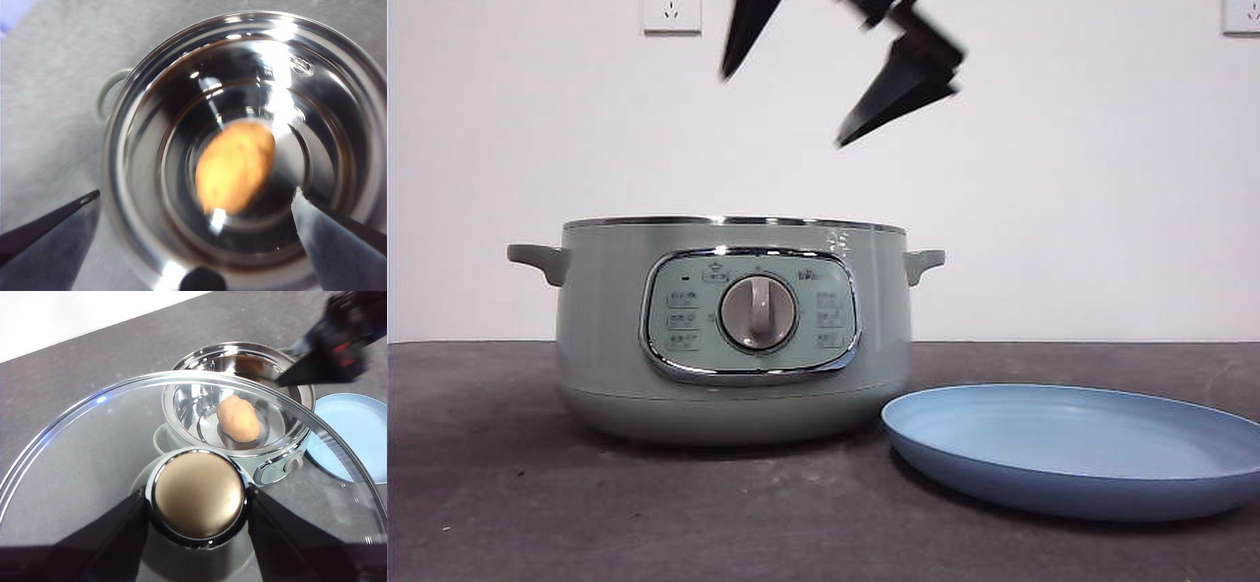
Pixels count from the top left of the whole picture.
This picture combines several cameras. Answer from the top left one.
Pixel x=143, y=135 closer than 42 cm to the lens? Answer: yes
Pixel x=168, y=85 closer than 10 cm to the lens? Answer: no
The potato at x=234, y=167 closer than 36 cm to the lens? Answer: yes
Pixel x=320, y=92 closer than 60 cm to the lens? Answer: yes
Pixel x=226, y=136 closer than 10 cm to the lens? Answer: no
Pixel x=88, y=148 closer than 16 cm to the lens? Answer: no
